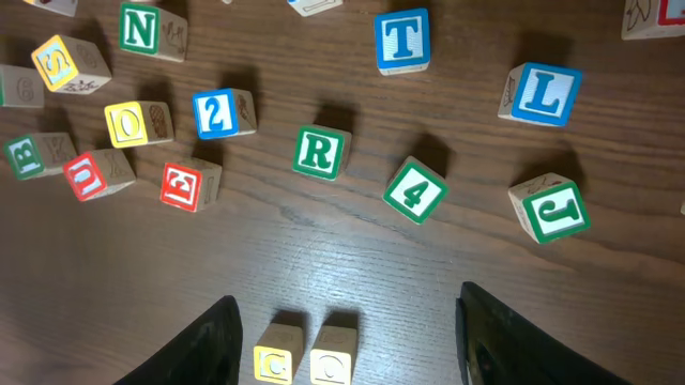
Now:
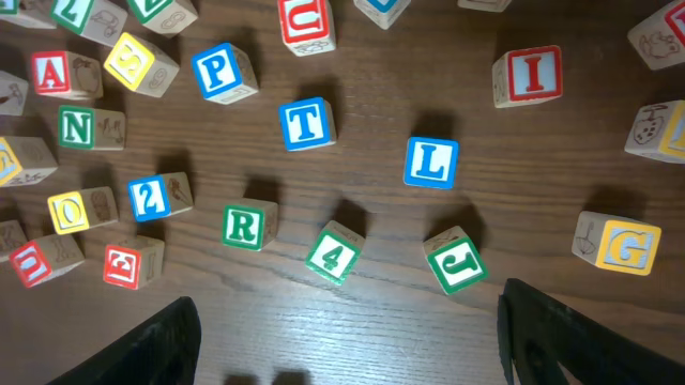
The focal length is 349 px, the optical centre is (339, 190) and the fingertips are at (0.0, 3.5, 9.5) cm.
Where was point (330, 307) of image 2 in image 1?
[395, 249]
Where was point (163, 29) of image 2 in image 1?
out of view
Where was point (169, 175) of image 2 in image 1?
[238, 91]
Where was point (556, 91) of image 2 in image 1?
out of view
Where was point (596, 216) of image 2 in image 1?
out of view
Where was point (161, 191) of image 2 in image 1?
[229, 107]
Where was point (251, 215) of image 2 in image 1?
[329, 140]
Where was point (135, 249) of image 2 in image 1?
[195, 169]
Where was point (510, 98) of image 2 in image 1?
[657, 22]
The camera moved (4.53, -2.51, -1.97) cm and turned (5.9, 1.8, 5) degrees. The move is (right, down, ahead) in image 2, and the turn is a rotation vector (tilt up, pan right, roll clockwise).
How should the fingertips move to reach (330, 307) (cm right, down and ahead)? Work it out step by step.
Same point in image 1: (395, 249)
Lens distortion: small
Corrected for the turn = (395, 249) rotated by (-5.9, -1.8, -5) degrees = (392, 282)
Shift in x = 392 − 330 = 62 px
Pixels from centre = 392 − 339 = 53 px
Depth = (focal length × move right − pixels from centre × move ahead) ÷ shift = (349 × 4.53 − 53 × (-1.97)) ÷ 62 = (1580.97 − (-104.41)) ÷ 62 = 1685.38 ÷ 62 = 27.2 cm
Right of the camera = (x − centre x) × depth ÷ focal length = (330 − 339) × 27.2 ÷ 349 = -0.7 cm
Down from the camera = (y − centre y) × depth ÷ focal length = (307 − 190) × 27.2 ÷ 349 = 9.1 cm
From the fingertips = (right, down, depth) − fingertips = (-0.7, 9.1, 27.2) − (0.0, 3.5, 9.5) = (-0.7, 5.6, 17.7) cm
If I closed now, would that point be between the fingertips? no
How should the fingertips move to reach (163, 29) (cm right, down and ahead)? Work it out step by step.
Same point in image 1: out of view, so can't triangulate
Estimated depth ≈ 24.9 cm
Right of the camera ≈ -12.7 cm
Down from the camera ≈ -11.7 cm
From the fingertips = (right, down, depth) − fingertips = (-12.7, -11.7, 24.9) − (0.0, 3.5, 9.5) = (-12.7, -15.2, 15.4) cm
If I closed now, would that point be between the fingertips? no
